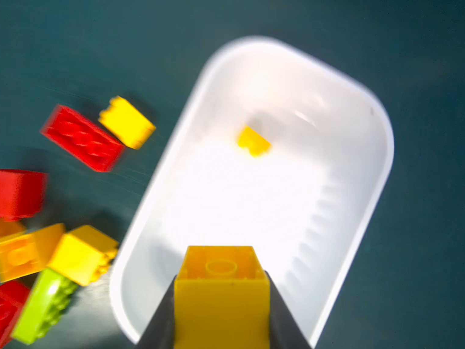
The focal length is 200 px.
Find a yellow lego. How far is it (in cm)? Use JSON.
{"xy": [221, 283], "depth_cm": 6.4}
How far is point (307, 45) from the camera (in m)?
0.221
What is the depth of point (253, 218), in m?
0.216
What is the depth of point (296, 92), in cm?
19.3
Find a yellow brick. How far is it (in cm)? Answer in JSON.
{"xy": [86, 250], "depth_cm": 18.4}
